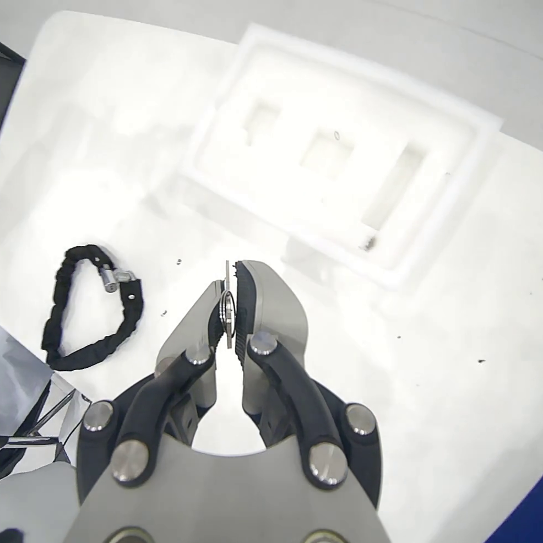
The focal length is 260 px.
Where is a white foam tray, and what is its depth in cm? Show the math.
Location: (356, 158)
Edges: (219, 85), (451, 207)
Span in the image = √((451 - 219)² + (207 - 85)²) = 262 px
Physical span ≈ 30.0 cm
Distance from the camera = focal length × physical span / span in the image = 260 × 30.0 / 262 = 29.8 cm
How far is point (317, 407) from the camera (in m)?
0.07
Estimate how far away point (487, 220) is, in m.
0.27
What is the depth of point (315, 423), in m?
0.06
